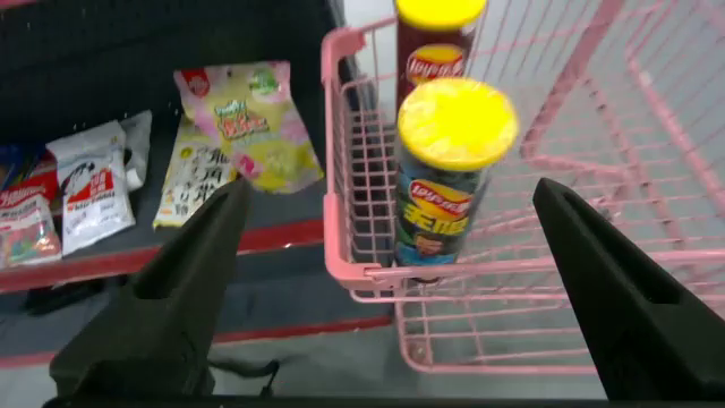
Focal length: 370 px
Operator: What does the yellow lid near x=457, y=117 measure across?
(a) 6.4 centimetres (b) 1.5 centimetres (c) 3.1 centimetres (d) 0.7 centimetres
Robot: a
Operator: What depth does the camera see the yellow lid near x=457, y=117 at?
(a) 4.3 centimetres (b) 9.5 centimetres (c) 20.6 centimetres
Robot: c
